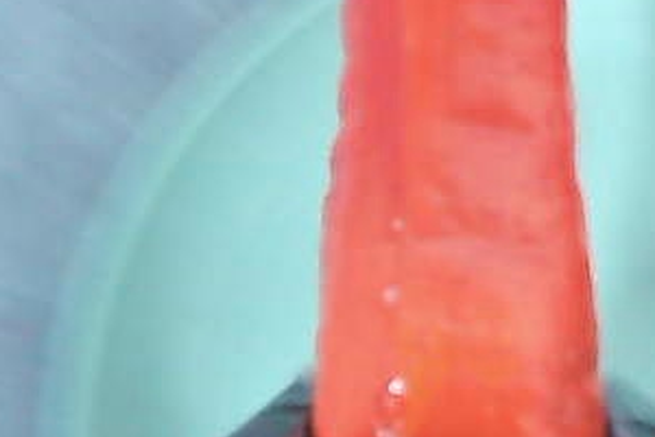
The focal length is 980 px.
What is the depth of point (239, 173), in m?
0.242
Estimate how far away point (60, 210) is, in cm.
25.2
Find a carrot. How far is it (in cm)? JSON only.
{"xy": [457, 420], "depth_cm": 9.8}
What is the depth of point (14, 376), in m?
0.237
